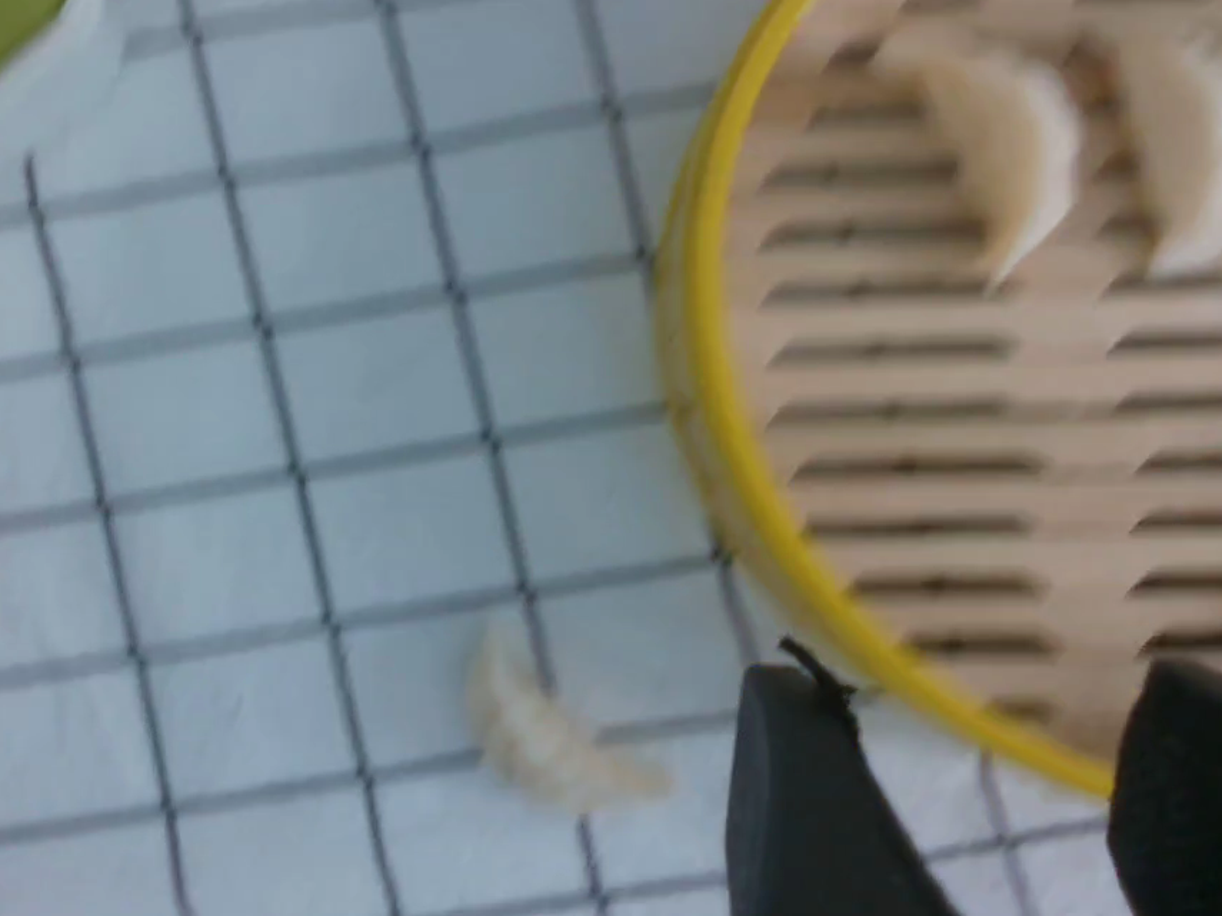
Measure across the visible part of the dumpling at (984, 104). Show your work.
Physical span ≈ 4.8 cm
Edges: (946, 35), (1053, 230)
Span in pixels = √((1053 − 946)² + (230 − 35)²) = 222 px
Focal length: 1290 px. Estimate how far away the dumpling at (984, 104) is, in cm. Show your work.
Depth = focal length × physical span / span in pixels = 1290 × 4.8 / 222 = 27.9 cm
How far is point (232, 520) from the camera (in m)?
0.31
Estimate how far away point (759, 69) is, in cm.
24.2
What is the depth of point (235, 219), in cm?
31.2
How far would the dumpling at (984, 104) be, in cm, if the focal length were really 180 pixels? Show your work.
Depth = focal length × physical span / span in pixels = 180 × 4.8 / 222 = 3.9 cm
